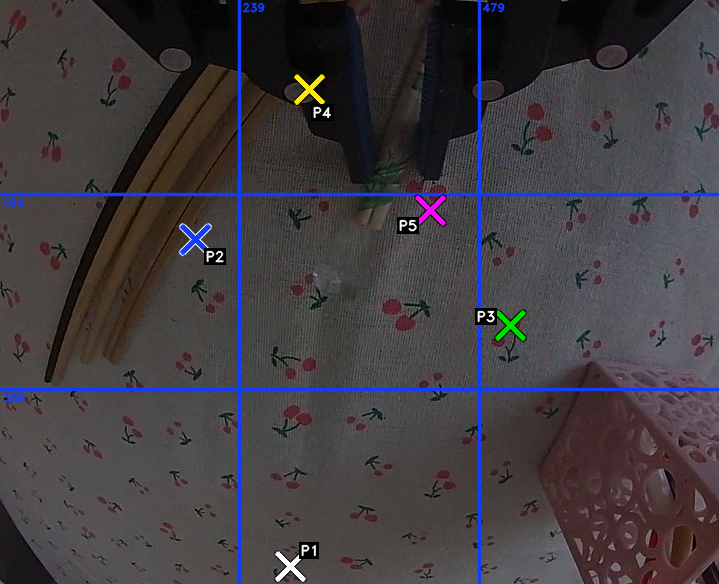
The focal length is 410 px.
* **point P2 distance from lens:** 135 millimeters
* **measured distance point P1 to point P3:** 185 millimeters
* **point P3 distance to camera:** 142 millimeters
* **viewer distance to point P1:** 195 millimeters
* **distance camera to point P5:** 129 millimeters
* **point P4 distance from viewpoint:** 76 millimeters
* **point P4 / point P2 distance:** 79 millimeters
